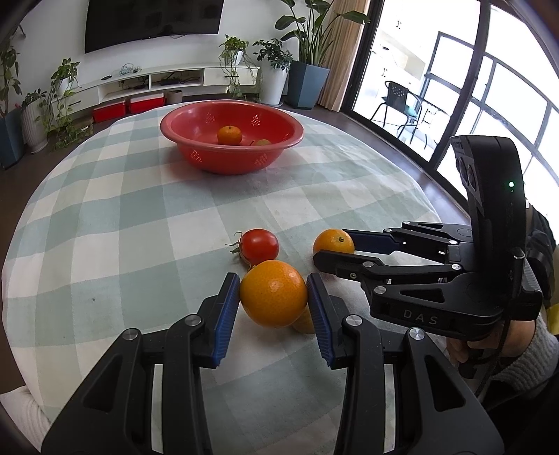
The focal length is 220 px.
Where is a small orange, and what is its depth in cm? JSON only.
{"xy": [272, 293], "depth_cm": 10.3}
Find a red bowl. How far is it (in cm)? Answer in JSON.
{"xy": [193, 125], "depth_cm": 29.8}
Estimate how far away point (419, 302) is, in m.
0.09
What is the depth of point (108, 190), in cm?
20.4
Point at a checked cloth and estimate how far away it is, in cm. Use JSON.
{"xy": [121, 237], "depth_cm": 16.9}
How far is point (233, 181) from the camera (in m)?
0.26
